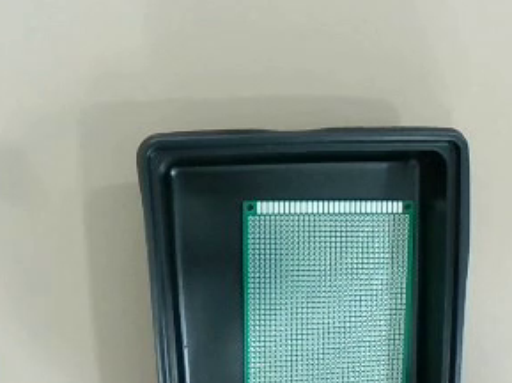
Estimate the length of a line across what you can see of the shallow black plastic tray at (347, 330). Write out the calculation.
Actual size ≈ 13.4 cm
Edge pixels: (156, 346), (461, 321)
Size in the image = √((461 - 156)² + (346 - 321)²) = 306 px
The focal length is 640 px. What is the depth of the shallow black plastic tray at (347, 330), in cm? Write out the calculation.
Depth = focal length × actual size / size in the image = 640 × 13.4 / 306 = 28.0 cm
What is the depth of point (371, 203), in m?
0.288
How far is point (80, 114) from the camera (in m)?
0.263
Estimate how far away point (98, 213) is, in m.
0.273
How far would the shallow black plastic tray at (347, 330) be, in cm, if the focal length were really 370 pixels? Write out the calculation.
Depth = focal length × actual size / size in the image = 370 × 13.4 / 306 = 16.2 cm
